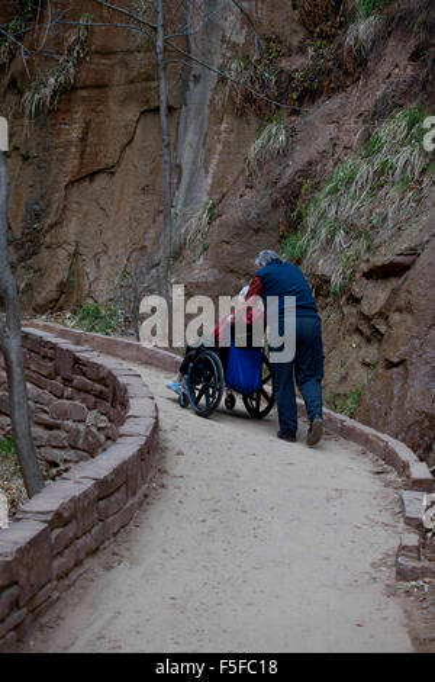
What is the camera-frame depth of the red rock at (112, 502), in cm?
482.4
